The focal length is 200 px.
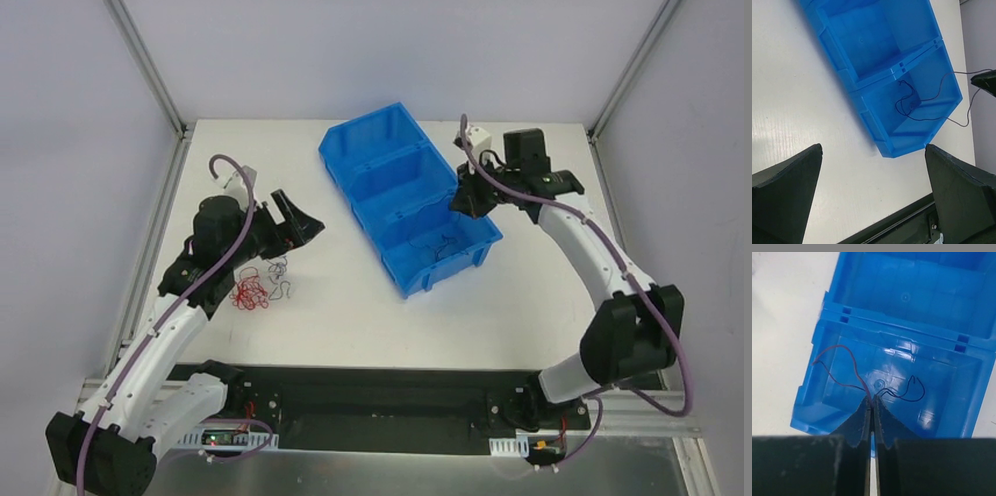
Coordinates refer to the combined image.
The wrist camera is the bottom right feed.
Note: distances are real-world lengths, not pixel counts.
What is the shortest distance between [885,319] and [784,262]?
28.3 cm

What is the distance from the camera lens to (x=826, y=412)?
309 millimetres

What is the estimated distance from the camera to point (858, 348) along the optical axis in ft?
1.122

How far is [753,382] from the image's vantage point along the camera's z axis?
38.6 cm

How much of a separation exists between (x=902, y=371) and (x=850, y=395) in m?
0.098

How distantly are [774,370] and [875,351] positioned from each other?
0.652 feet

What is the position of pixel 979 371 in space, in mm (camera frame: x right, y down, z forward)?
(111, -2, 207)

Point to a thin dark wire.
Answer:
(830, 375)

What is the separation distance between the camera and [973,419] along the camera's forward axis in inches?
8.09

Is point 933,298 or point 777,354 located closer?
point 933,298

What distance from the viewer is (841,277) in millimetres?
304

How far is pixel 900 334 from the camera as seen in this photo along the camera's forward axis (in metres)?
0.222

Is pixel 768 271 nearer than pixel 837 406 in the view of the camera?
No

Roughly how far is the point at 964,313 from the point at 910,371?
4.85 inches

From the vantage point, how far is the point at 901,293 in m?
0.332

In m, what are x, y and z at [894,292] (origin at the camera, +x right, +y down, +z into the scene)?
(0.035, -0.136, 0.334)

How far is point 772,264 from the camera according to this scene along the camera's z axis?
383 mm

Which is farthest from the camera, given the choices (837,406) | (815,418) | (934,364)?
(837,406)
